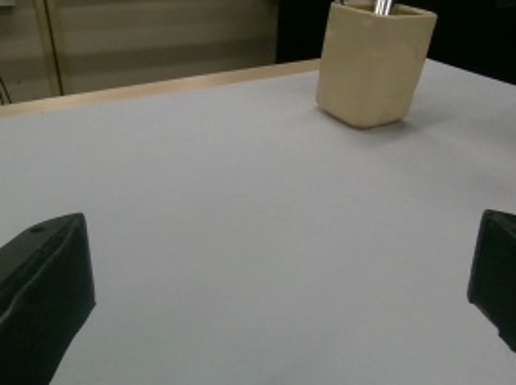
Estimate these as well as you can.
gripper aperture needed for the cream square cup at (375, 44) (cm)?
around 9.8cm
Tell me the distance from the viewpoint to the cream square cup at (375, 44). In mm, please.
around 368mm
